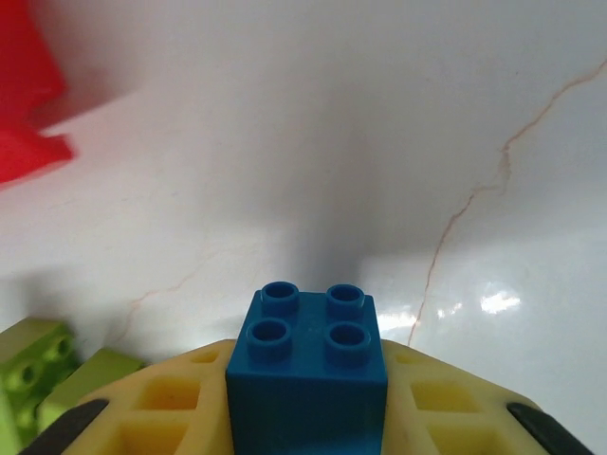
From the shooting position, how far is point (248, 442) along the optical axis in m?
0.070

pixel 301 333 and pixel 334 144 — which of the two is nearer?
pixel 301 333

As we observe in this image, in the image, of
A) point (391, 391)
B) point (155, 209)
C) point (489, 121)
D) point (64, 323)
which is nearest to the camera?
point (391, 391)

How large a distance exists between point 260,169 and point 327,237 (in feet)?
0.104

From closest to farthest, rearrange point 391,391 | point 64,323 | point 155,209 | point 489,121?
point 391,391, point 489,121, point 155,209, point 64,323

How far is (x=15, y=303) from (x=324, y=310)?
0.465 feet

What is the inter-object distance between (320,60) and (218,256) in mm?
73

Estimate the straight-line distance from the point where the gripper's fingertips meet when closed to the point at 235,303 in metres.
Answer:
0.051

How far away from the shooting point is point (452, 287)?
123 mm

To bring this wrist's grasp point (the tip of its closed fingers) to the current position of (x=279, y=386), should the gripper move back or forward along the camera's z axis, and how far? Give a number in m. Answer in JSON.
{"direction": "back", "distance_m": 0.025}

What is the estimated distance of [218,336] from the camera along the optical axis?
0.471 feet

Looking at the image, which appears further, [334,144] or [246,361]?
[334,144]

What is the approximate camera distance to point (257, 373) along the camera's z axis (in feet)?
0.226

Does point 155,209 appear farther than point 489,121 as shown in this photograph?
Yes

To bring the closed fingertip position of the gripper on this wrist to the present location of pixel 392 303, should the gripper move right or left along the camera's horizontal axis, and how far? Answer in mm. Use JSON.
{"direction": "right", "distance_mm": 30}

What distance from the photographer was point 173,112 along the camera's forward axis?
0.396 feet

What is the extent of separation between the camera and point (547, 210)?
0.112 m

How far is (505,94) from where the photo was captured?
105 millimetres

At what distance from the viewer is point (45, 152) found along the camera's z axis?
9.7 cm

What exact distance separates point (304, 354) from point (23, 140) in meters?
0.086

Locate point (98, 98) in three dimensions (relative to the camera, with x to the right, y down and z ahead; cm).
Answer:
(-6.8, -4.3, 12.3)

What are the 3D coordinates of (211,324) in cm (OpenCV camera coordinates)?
(-3.5, 3.7, 14.2)

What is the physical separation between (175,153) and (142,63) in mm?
30

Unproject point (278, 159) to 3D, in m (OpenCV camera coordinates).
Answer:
(-0.008, -0.022, 0.120)

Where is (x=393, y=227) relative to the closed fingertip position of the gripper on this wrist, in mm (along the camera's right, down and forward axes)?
(28, -33, 27)

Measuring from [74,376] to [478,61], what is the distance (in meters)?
0.171

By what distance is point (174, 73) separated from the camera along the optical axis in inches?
4.61
